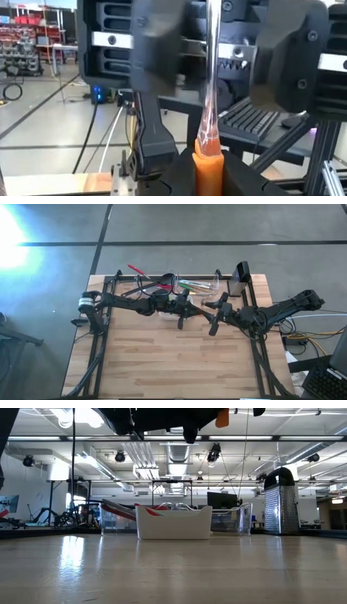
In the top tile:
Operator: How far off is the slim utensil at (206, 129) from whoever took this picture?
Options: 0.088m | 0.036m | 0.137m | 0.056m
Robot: 0.088m
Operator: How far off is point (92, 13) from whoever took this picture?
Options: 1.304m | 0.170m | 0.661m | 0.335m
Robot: 0.170m
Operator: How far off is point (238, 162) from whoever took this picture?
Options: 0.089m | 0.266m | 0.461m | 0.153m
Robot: 0.089m
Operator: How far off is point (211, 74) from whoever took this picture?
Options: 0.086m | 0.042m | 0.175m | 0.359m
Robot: 0.086m
